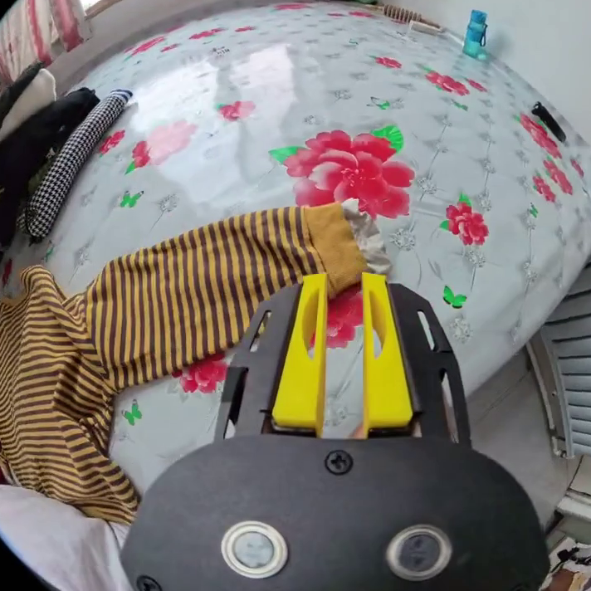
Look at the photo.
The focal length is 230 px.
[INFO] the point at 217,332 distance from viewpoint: 20.4 centimetres
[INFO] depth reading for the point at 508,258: 18.3 centimetres
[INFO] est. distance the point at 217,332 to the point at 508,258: 31.1 centimetres
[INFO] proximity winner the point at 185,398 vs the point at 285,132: The point at 185,398
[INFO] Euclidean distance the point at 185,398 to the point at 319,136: 31.0 centimetres
